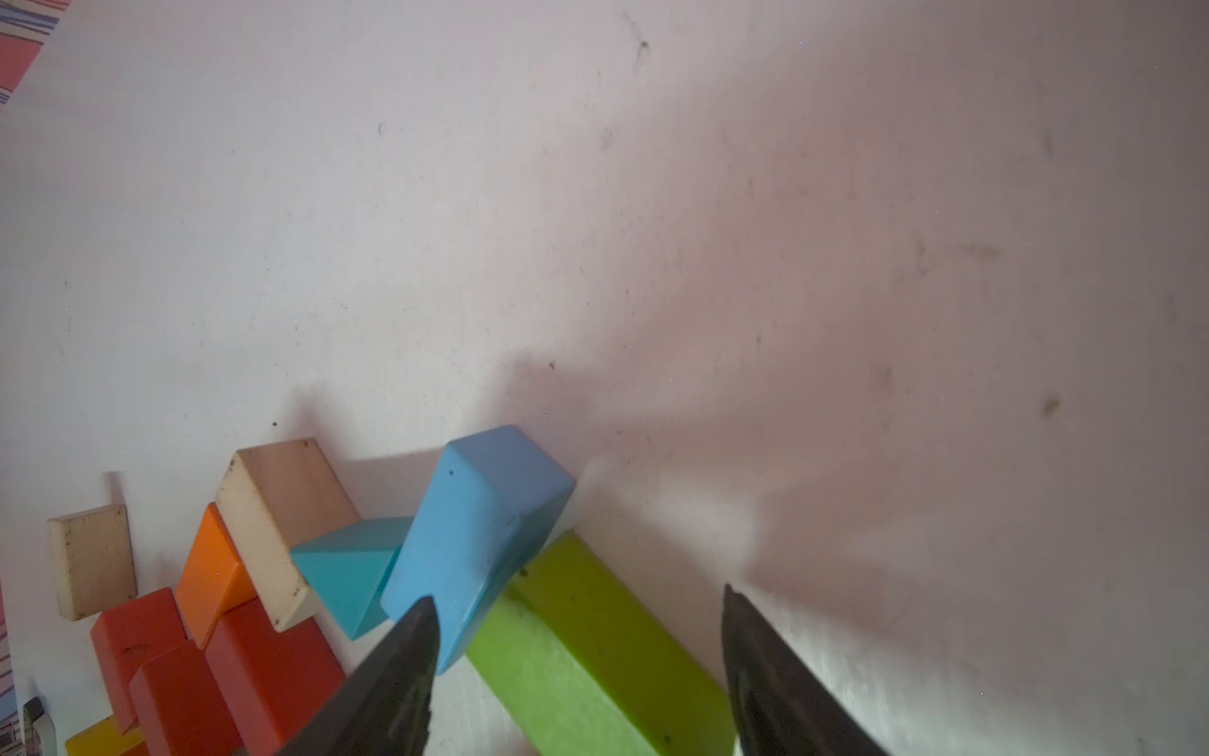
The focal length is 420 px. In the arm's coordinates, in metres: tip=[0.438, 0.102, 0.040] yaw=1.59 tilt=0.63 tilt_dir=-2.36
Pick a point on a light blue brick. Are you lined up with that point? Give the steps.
Light blue brick: pixel (478, 524)
Where the gripper would land, going straight down: (635, 564)
Offset right in the image ≈ -0.032 m
Offset up in the image ≈ 0.015 m
Image right, in the arm's axes = (cos(yaw), sin(yaw)) = (cos(1.59), sin(1.59)) = (-0.019, 1.000)
Image up, in the arm's axes = (-sin(yaw), cos(yaw)) = (-1.000, -0.019)
Move = offset right × image right + offset up × image up = -0.032 × (-0.019, 1.000) + 0.015 × (-1.000, -0.019) = (-0.014, -0.032) m
New position = tip + move = (0.438, 0.102) + (-0.014, -0.032) = (0.424, 0.070) m
Length of the move = √((-0.014)² + (-0.032)²) = 0.035 m
Lined up (within 0.02 m)? 0.035 ≥ 0.02, so no
